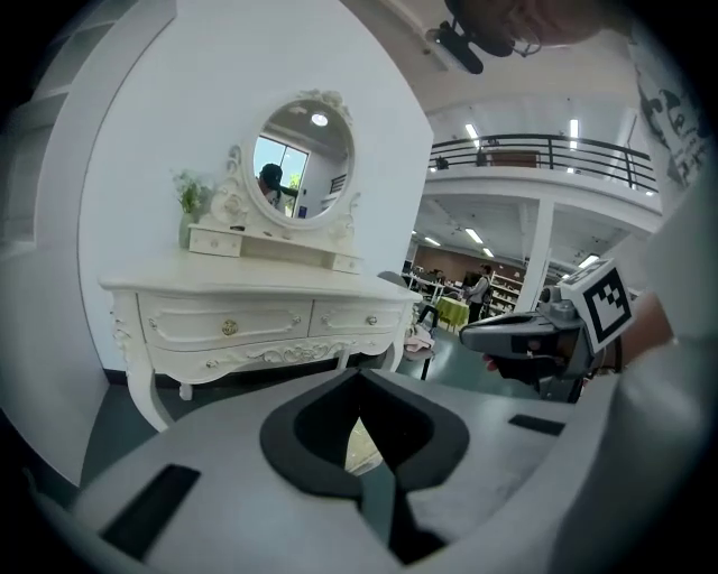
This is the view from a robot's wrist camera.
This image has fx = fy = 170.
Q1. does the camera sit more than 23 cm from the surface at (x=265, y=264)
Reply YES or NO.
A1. YES

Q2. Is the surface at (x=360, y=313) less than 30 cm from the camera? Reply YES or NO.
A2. NO

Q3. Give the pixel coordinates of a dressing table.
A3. (x=257, y=318)

